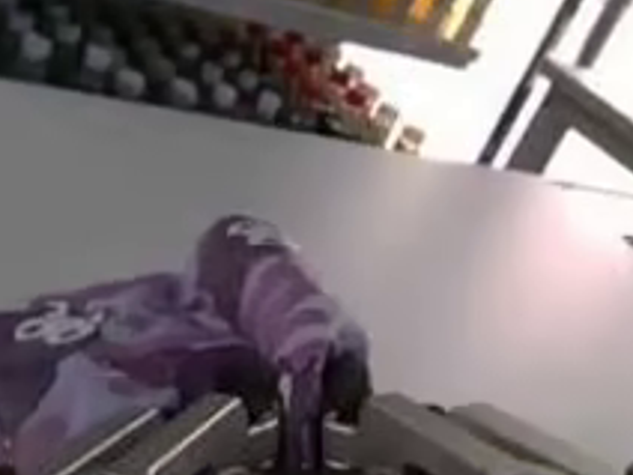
The camera's distance to the point at 446,351 comes out to 20.1in.
In this photo, of the point at 580,345 and the point at 458,100, the more distant one is the point at 458,100.
The camera's distance to the point at 383,19 comes out to 54.0in.
